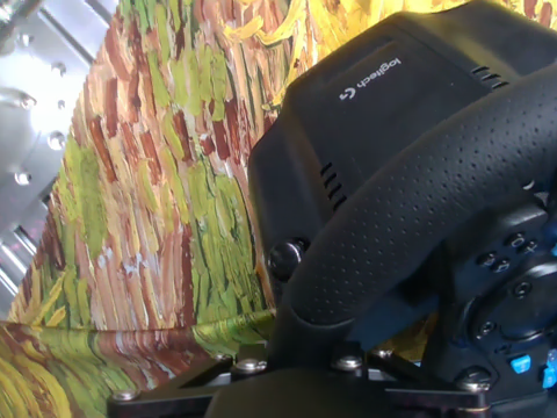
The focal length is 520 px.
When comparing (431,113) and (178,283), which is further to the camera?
(178,283)

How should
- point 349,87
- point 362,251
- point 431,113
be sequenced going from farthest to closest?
point 349,87 > point 431,113 > point 362,251

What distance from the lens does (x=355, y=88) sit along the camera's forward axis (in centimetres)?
34.1

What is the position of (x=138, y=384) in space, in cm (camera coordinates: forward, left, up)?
(46.4, 12.0, -15.2)

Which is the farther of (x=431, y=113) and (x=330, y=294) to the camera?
(x=431, y=113)

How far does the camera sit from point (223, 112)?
456 mm

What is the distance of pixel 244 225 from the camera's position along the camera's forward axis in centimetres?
45.2

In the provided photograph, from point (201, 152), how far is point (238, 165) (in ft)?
0.117

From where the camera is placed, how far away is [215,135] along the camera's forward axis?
45.7cm

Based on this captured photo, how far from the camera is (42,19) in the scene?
465 mm

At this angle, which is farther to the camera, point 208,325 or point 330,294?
point 208,325

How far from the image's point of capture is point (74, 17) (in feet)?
1.532

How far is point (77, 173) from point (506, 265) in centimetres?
37.6

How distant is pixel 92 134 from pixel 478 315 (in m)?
0.362

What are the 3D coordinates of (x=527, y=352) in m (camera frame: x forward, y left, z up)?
(0.241, -0.117, -0.067)

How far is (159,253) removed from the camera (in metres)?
0.468

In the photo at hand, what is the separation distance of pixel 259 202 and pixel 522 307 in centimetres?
17.6

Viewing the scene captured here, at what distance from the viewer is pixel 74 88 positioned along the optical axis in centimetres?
46.4

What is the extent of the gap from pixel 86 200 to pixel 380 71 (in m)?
0.284

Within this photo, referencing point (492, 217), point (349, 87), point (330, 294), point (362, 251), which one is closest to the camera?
point (330, 294)

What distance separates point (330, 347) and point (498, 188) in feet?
0.257

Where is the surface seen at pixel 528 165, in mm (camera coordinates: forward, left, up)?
(172, -84, 15)

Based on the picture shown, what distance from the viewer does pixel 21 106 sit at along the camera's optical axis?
44.1 centimetres
